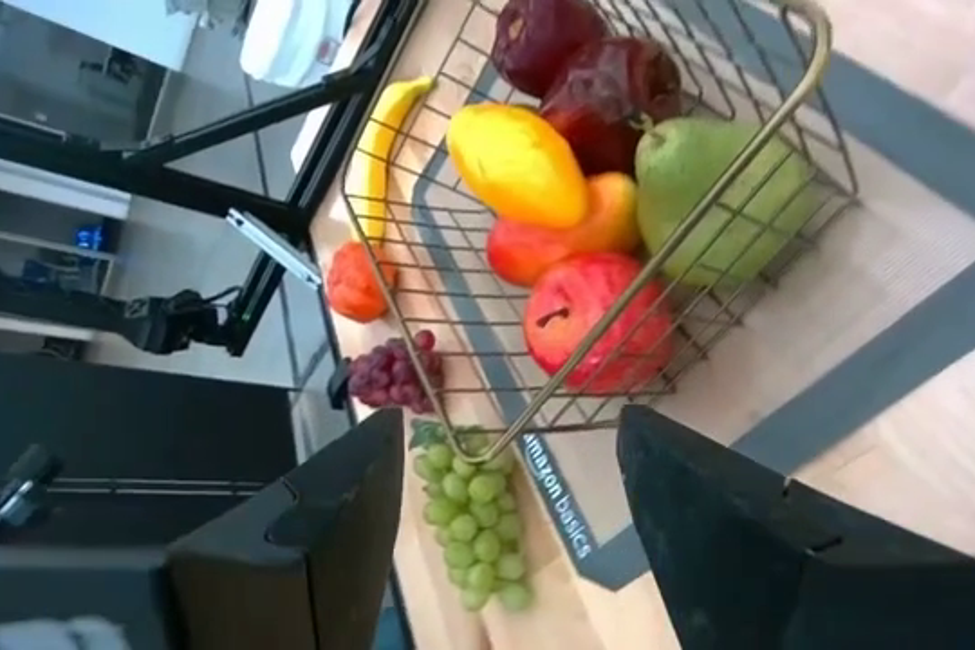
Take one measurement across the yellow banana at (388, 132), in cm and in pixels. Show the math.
Real size ≈ 15.5 cm
Edge pixels: (359, 224), (405, 82)
Size in the image = √((405 - 359)² + (224 - 82)²) = 149 px
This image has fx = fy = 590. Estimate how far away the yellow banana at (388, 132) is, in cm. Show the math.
Depth = focal length · real size / size in the image = 590 · 15.5 / 149 = 61.4 cm
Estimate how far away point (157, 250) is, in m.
5.16
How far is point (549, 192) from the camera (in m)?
0.30
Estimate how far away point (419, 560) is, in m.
0.49
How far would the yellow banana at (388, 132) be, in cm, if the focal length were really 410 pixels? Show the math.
Depth = focal length · real size / size in the image = 410 · 15.5 / 149 = 42.7 cm
